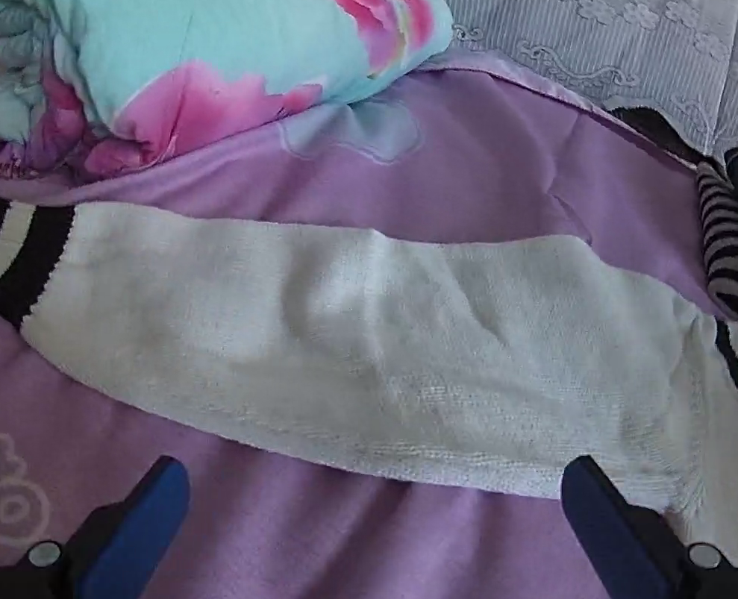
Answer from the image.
Quick sanity check: the surface at x=576, y=452 more than 32 centimetres out from the camera? Answer in JSON.

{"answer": false}

Is the surface at x=230, y=248 further back in the scene than the surface at x=438, y=596? Answer in JSON.

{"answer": true}

Farther one, the surface at x=660, y=293 or the surface at x=82, y=286? Answer in JSON.

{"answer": "surface at x=660, y=293"}

dist the surface at x=660, y=293 to the surface at x=230, y=248 (centimetres)? Answer in JSON.

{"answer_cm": 24.3}

How far is the surface at x=495, y=586 from me, looking through this camera (centimetres)? Answer in JSON.

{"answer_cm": 11.4}

